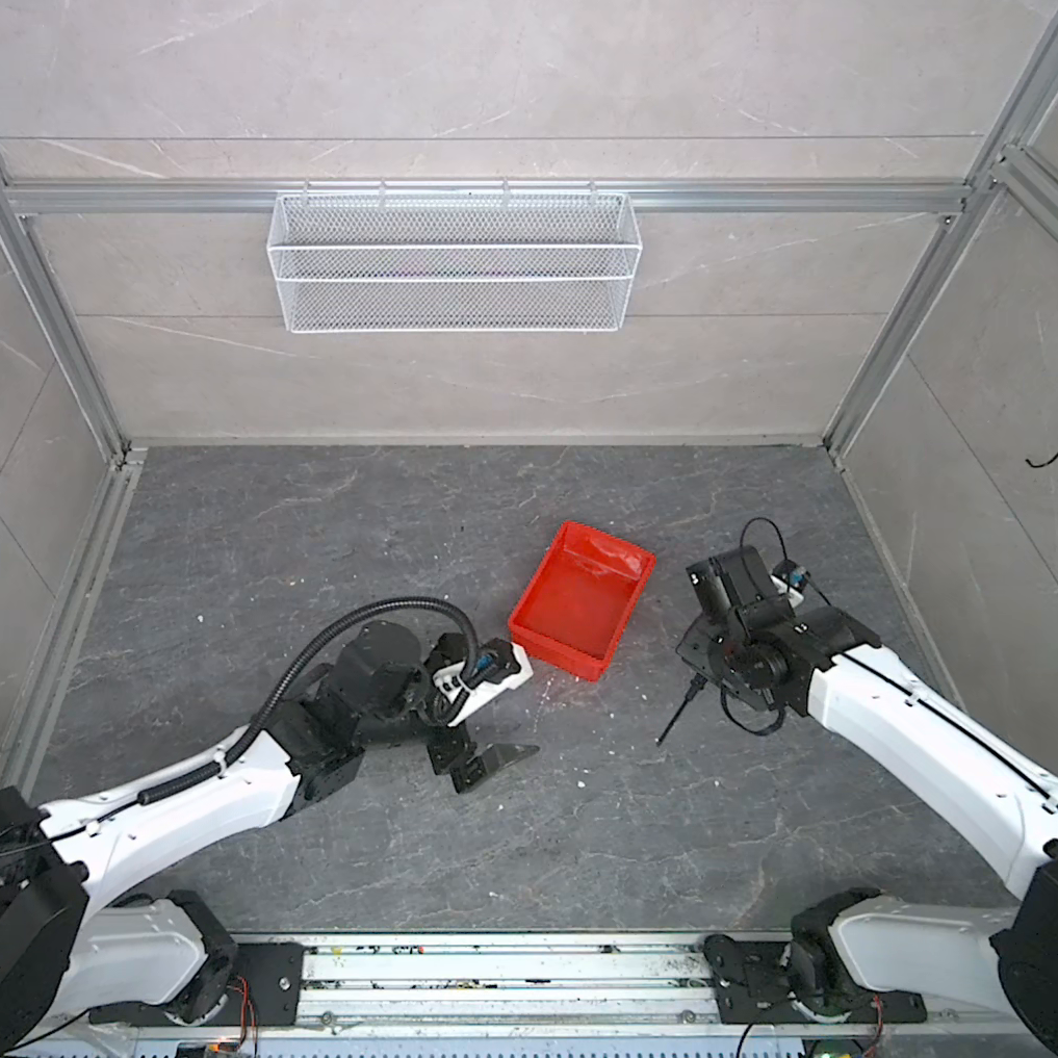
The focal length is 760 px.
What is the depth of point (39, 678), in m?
1.022
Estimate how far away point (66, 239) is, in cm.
100.1
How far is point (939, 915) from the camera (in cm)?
56.3
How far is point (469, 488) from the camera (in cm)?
117.5
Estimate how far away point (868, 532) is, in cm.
118.9
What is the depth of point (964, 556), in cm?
100.1
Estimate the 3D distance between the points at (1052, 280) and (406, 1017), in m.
1.053
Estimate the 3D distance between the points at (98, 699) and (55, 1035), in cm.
39.5
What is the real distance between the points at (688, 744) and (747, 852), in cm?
13.1
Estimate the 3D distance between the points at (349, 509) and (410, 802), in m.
0.450
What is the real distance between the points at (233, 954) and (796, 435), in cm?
110.8
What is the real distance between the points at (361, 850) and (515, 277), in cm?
67.8
